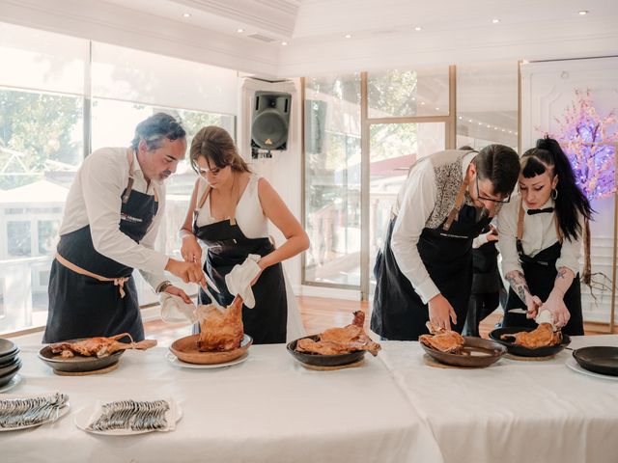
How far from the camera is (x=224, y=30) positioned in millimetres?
5934

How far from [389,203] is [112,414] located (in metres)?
5.46

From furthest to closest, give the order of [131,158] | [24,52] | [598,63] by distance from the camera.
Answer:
[598,63]
[24,52]
[131,158]

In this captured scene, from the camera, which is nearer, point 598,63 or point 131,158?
point 131,158

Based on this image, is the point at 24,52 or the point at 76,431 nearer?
the point at 76,431

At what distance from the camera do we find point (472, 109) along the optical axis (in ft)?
20.0

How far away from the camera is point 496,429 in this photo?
1.45 meters

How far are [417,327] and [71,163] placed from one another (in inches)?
147

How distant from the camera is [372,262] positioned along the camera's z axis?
22.2 feet

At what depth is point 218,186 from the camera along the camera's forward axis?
2424 mm

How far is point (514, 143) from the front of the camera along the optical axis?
591cm

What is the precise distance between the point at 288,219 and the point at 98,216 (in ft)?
2.38

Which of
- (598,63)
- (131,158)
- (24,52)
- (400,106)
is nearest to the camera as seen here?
(131,158)

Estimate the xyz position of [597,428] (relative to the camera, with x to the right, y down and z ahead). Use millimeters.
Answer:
(704, 482, 1479)

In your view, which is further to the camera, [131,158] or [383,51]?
[383,51]

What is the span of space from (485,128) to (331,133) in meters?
1.70

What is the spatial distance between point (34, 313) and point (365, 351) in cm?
388

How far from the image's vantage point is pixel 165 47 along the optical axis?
5586mm

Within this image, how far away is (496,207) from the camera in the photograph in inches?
94.6

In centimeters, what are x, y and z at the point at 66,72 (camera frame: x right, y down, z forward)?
(-199, -130, 496)

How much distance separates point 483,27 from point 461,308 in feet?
13.1

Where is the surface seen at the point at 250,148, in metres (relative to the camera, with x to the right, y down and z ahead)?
(-0.66, -0.95, 6.86)

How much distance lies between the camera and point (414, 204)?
2297 millimetres
